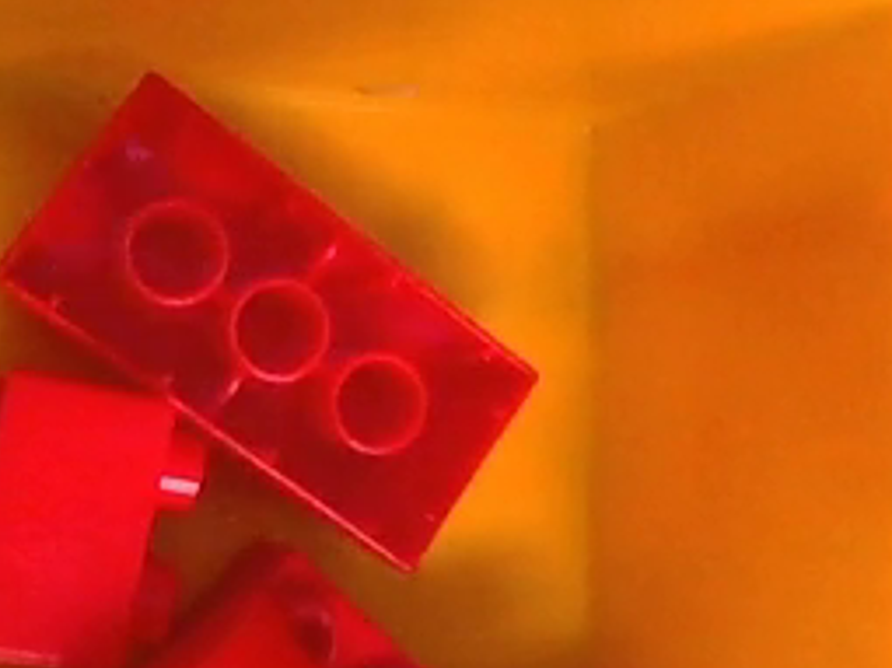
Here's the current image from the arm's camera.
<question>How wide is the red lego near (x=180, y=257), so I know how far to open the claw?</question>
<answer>Roughly 29 mm.</answer>
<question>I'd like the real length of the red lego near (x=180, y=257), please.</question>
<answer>Roughly 61 mm.</answer>
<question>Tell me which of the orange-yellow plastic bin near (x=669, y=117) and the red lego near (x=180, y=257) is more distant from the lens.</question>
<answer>The orange-yellow plastic bin.</answer>
